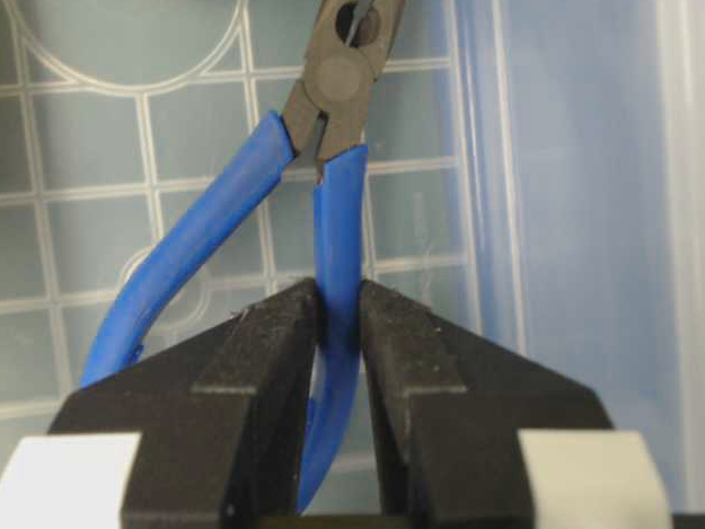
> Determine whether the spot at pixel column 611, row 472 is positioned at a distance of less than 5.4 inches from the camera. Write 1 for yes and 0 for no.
1
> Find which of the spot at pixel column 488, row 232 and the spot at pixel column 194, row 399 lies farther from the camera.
The spot at pixel column 488, row 232.
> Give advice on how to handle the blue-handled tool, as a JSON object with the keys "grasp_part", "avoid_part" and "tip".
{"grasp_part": "blue handle", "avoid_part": "metal jaws", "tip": "Grip the handle firmly and lift slowly, as the tool may pivot open or closed."}
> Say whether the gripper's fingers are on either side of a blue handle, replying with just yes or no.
Yes
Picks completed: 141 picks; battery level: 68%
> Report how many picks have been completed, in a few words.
141 picks completed
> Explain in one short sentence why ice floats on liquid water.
Ice floats because it is less dense than liquid water.
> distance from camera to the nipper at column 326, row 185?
5.4 inches.
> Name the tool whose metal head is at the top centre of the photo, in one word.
Pliers
